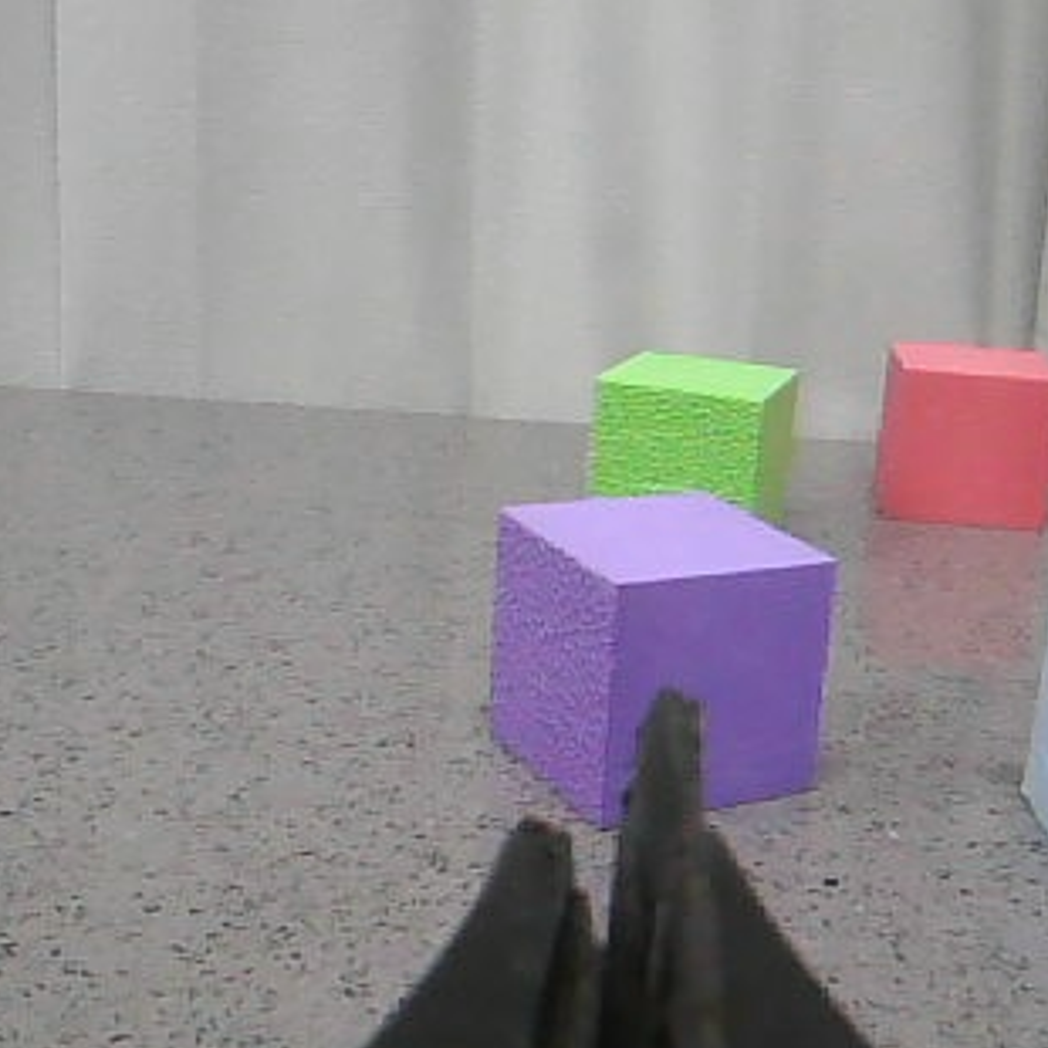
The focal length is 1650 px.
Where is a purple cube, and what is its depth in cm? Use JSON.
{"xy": [623, 596], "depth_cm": 35.9}
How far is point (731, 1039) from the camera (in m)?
0.08
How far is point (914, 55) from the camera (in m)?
0.73
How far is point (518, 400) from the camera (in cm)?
77.2
